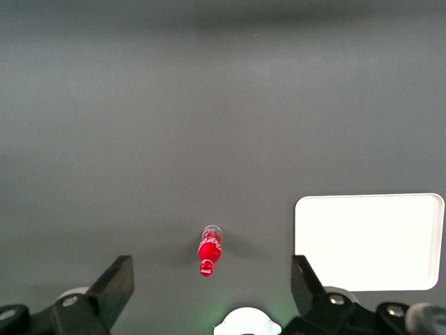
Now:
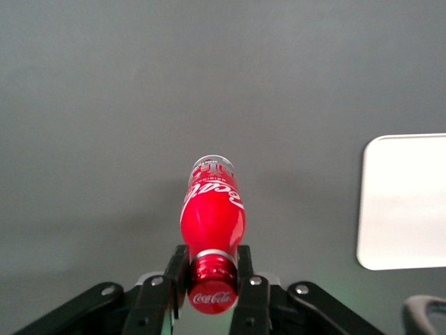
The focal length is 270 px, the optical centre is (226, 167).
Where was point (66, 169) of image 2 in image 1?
[92, 216]
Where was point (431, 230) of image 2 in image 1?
[350, 266]
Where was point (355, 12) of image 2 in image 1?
[283, 116]
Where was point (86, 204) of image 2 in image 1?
[103, 240]
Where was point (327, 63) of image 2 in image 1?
[266, 149]
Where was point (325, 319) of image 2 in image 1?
on the gripper
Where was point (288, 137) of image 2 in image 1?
[240, 197]
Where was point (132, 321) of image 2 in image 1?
on the gripper
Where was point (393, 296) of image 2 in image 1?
hidden
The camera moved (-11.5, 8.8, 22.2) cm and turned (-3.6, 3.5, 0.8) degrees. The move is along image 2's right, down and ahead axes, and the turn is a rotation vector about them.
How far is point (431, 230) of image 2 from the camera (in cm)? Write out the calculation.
In image 1: (350, 266)
Lens distortion: small
With the camera's turn undone = (350, 266) rotated by (3.6, -3.5, -0.8) degrees = (329, 243)
Disparity in x = 329 − 431 = -102 px
Pixels from centre = 329 − 226 = 103 px
Depth = (focal length × move right − pixels from centre × move ahead) / disparity = (270 × (-11.5) − 103 × 22.2) / (-102) = (-3105 − 2286.6) / (-102) = -5391.6 / (-102) = 52.9 cm
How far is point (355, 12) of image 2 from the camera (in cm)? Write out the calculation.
In image 1: (283, 116)
Lens distortion: small
With the camera's turn undone = (283, 116) rotated by (3.6, -3.5, -0.8) degrees = (266, 98)
Disparity in x = 266 − 355 = -89 px
Pixels from centre = 266 − 226 = 40 px
Depth = (focal length × move right − pixels from centre × move ahead) / disparity = (270 × (-11.5) − 40 × 22.2) / (-89) = (-3105 − 888) / (-89) = -3993 / (-89) = 44.9 cm
